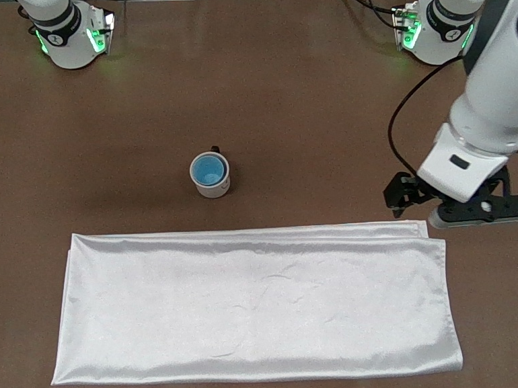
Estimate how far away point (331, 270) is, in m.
1.059
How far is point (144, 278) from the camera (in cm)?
106.4
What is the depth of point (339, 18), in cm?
132.5
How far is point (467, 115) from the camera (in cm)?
46.9
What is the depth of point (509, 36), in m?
0.392
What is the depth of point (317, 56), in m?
1.270
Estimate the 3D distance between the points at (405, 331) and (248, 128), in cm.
64.2
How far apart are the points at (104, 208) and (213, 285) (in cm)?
34.8
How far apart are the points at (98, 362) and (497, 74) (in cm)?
95.1
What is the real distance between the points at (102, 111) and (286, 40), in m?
0.561
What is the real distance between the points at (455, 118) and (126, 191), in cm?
86.1
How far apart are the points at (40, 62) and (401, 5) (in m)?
1.071
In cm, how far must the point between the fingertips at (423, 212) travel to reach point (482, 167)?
21.6
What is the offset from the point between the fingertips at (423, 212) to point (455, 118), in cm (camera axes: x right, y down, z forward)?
-4.5, -10.6, -20.4
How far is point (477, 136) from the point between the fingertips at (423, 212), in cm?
24.0
